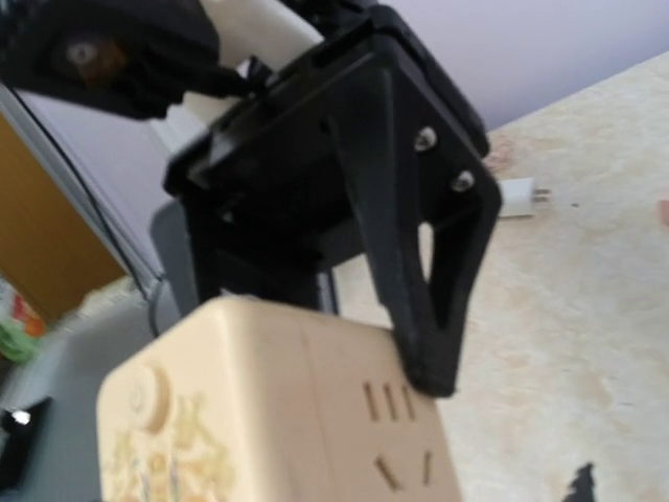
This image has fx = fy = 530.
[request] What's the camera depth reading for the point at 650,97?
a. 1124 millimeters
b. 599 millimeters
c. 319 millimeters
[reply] b
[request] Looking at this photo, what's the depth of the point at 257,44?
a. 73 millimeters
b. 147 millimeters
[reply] b
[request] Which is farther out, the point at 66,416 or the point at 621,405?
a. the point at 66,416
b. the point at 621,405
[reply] a
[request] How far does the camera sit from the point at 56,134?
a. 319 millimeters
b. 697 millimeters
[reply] b
